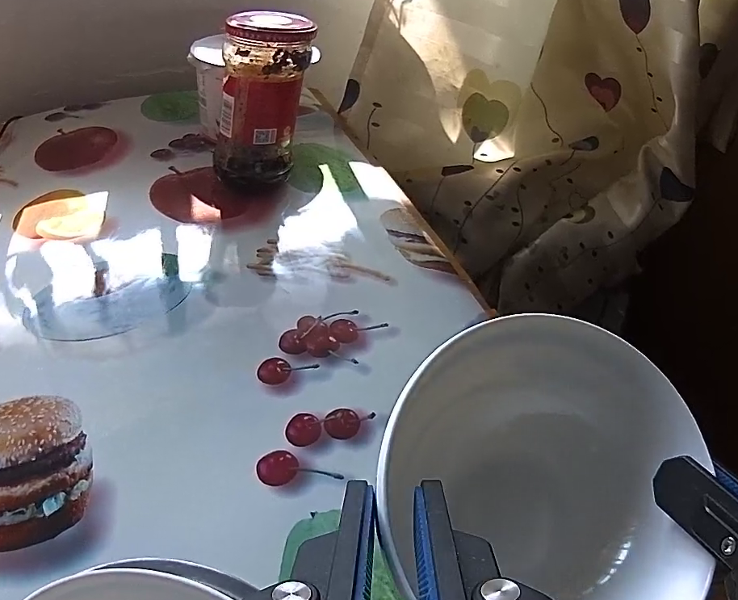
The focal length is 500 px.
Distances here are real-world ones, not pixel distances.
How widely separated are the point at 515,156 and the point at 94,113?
44.4 centimetres

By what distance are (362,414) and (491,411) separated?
11.9cm

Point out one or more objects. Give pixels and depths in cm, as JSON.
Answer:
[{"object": "white bowl", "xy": [546, 459], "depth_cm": 15.2}, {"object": "table", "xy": [134, 354], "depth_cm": 25.3}, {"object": "curtain", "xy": [554, 71], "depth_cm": 49.0}, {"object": "red-labelled jar", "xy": [263, 103], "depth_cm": 32.8}]

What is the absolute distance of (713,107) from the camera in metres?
0.654

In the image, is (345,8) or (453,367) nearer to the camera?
(453,367)

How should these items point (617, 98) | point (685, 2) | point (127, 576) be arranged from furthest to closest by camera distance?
point (617, 98)
point (685, 2)
point (127, 576)

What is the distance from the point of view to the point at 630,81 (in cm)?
47.9

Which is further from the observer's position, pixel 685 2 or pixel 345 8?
pixel 345 8

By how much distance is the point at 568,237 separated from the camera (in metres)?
0.502

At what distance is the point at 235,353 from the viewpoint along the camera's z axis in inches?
10.56

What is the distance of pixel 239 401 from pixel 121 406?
6.3 cm

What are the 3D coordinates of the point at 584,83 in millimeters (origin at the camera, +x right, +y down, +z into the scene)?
(247, -264, 509)

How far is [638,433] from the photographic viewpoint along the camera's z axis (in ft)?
0.480

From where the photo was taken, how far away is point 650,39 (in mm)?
386

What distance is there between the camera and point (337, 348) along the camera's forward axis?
11.23 inches

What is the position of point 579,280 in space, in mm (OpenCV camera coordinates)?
(232, -26, 518)

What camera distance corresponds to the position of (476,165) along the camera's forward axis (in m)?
0.512

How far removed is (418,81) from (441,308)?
0.288 metres
